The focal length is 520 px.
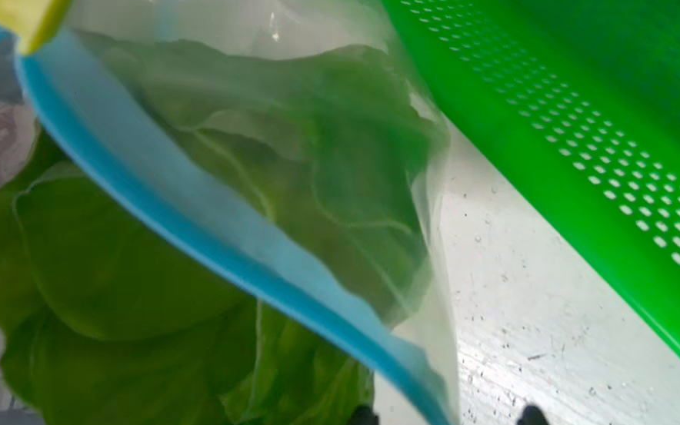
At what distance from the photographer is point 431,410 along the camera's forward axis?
3.58 inches

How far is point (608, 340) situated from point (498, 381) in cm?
6.9

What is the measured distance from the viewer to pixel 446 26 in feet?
0.75

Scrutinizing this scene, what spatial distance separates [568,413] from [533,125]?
0.520 ft

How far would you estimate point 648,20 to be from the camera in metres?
0.22

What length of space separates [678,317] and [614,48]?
5.74 inches

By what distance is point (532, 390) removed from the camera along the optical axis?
0.28 m

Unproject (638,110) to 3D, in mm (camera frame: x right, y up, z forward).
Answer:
(147, 46, 229)

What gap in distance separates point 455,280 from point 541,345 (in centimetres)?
6.0

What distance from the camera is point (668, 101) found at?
0.22m

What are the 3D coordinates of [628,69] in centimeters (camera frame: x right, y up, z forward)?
(14.5, 6.6, 23.3)

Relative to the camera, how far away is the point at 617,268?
15.4 cm

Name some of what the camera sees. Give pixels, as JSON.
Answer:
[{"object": "clear zipper bag", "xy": [306, 15]}]

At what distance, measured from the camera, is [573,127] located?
19.5 cm

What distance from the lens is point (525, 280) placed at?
28.1 cm
